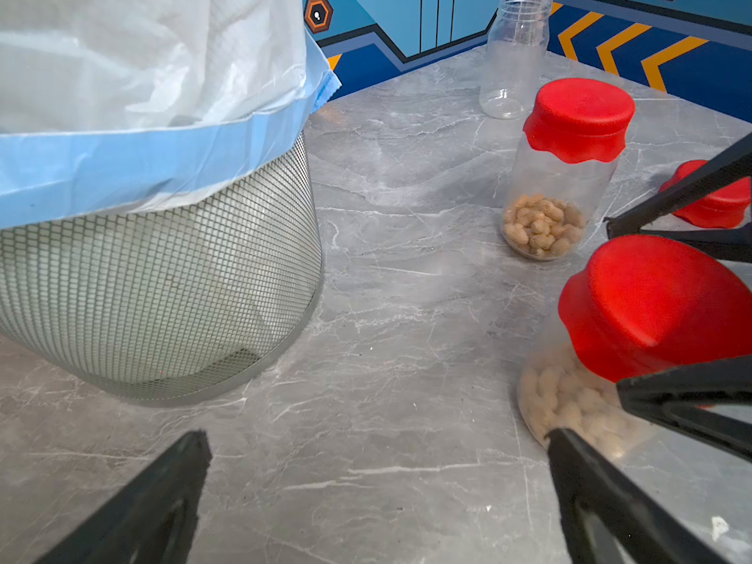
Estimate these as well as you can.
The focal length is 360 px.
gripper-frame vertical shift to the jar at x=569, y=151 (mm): 31 up
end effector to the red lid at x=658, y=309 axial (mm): 59
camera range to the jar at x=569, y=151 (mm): 255
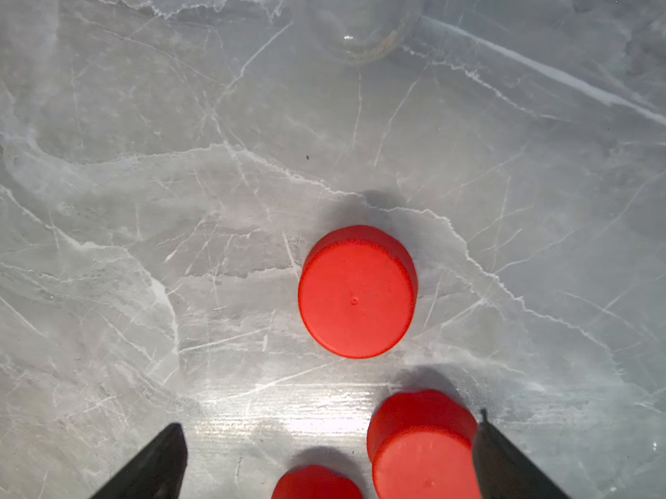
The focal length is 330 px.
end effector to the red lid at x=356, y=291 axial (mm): 88
